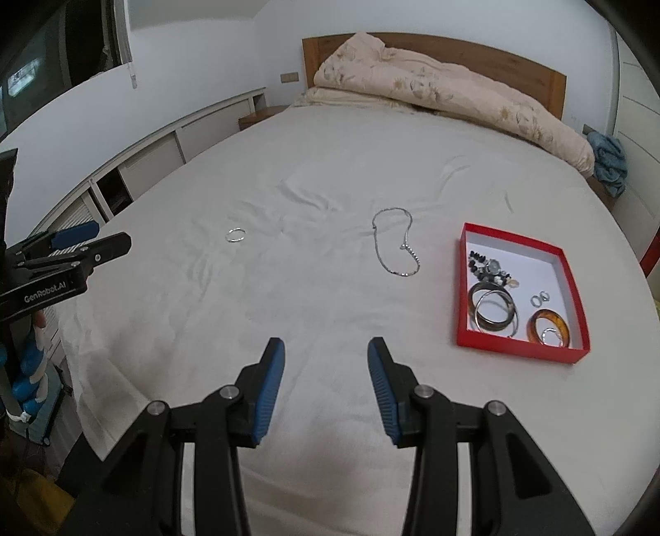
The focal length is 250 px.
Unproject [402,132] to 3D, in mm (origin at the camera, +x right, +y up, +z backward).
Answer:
(284, 549, -813)

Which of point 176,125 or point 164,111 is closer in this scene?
point 164,111

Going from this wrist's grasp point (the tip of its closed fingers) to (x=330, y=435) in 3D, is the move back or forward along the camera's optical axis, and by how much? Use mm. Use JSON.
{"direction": "forward", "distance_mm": 87}

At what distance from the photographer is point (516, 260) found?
339 mm

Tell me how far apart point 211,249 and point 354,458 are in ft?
1.31

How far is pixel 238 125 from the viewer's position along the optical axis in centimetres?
166.2

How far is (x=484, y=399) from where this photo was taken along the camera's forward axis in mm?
216

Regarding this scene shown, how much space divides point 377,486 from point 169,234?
583 millimetres

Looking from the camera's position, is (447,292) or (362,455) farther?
(447,292)

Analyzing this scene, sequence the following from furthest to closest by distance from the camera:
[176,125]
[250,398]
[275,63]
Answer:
[275,63] > [176,125] > [250,398]

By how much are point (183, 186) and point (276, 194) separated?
380 millimetres

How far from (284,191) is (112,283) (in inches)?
17.27

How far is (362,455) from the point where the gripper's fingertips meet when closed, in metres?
0.15

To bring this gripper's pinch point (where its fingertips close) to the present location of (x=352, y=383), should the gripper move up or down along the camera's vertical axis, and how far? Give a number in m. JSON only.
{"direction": "down", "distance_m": 0.076}

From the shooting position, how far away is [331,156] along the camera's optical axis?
2.167 feet

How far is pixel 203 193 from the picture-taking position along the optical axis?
23.60 inches

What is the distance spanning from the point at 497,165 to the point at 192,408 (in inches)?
34.84

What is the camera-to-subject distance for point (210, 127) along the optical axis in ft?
4.69

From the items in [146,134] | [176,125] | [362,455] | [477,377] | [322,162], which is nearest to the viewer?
[362,455]

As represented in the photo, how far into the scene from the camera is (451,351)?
0.26 metres

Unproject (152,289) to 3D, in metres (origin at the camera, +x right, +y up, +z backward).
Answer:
(-0.311, -0.021, -0.374)

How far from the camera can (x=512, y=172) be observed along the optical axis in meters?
0.58

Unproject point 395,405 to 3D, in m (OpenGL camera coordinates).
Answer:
(0.023, -0.043, -0.075)

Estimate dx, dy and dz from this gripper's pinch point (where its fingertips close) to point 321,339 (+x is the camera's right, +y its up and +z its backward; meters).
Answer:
(-0.008, -0.036, -0.163)

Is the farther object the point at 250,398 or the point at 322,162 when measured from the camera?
the point at 322,162

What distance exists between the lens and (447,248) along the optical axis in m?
0.38

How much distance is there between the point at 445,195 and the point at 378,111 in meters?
0.89
